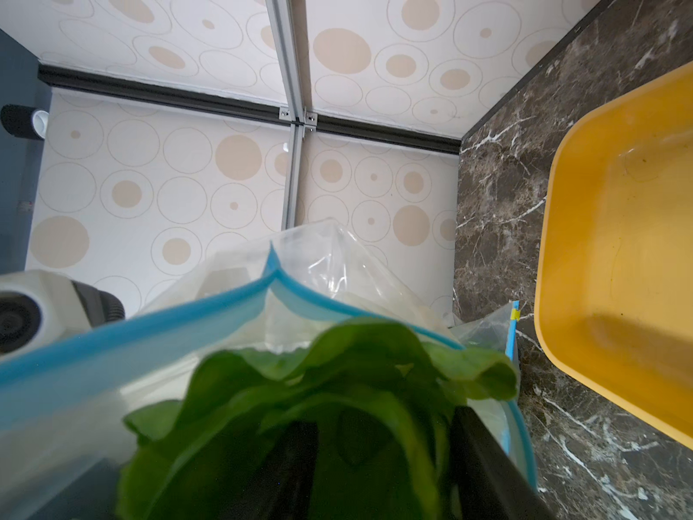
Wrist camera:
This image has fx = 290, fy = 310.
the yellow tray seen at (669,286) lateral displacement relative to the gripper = 26.5 centimeters right
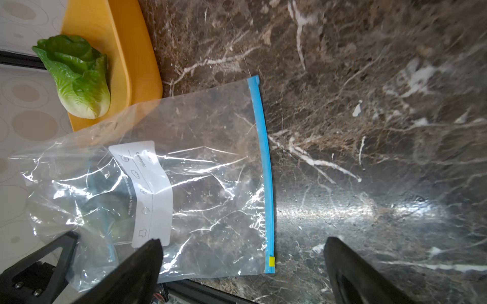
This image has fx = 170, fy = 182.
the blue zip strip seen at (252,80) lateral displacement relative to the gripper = 1.1 centimeters right
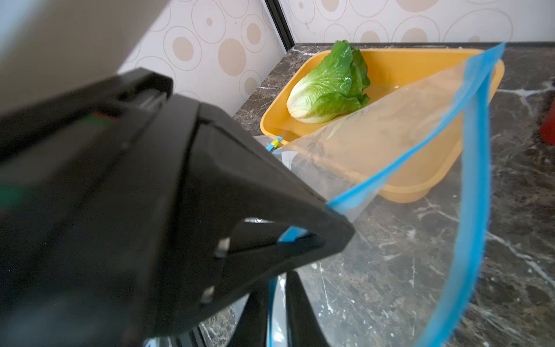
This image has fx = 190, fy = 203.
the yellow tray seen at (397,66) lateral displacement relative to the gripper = 22.9 centimeters right
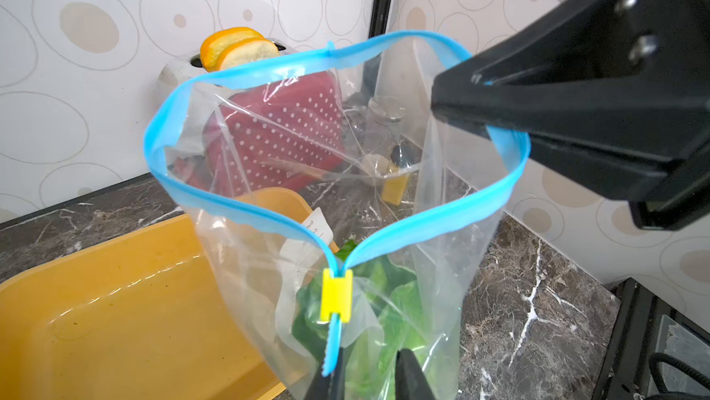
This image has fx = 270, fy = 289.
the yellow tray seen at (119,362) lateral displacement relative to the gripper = 28.6 centimeters left
